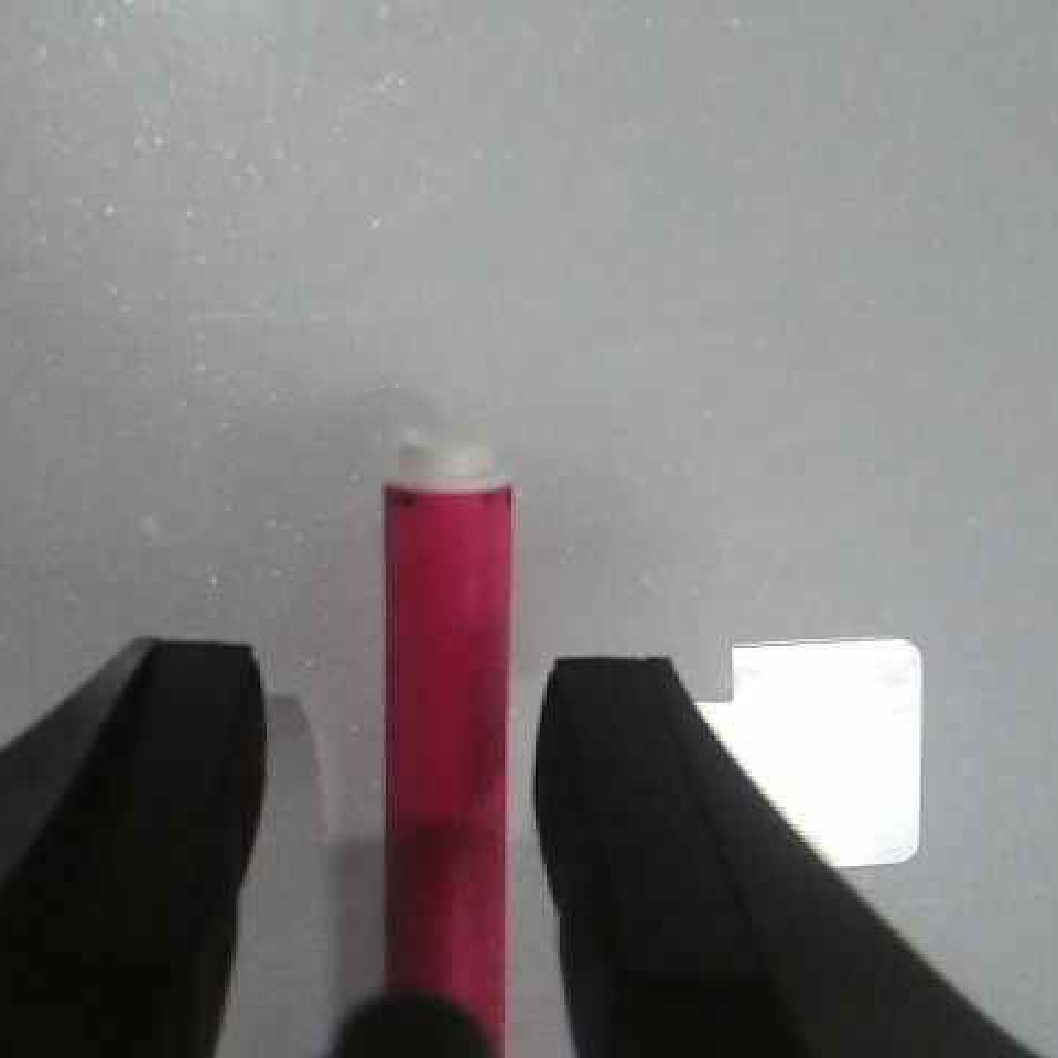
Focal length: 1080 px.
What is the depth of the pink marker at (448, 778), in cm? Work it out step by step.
Physical size ≈ 6.7 cm
Edges: (448, 441), (448, 995)
Size in pixels = 995 - 441 = 554 px
Distance from the camera = focal length * physical size / size in pixels = 1080 * 6.7 / 554 = 13.1 cm
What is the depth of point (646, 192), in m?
0.137
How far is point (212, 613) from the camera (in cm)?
13.8
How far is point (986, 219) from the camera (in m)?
0.139
